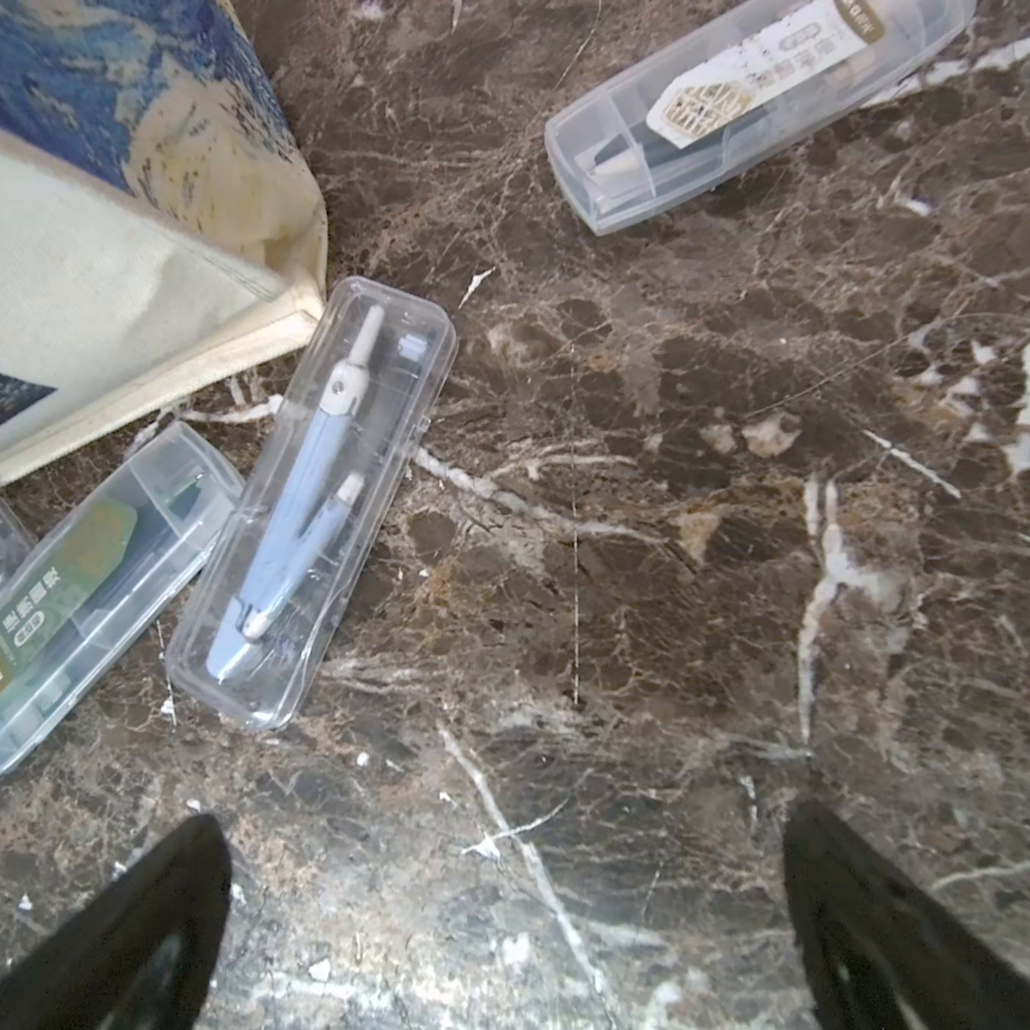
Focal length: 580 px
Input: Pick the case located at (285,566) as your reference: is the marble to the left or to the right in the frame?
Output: right
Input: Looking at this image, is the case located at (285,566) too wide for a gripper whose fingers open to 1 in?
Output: yes
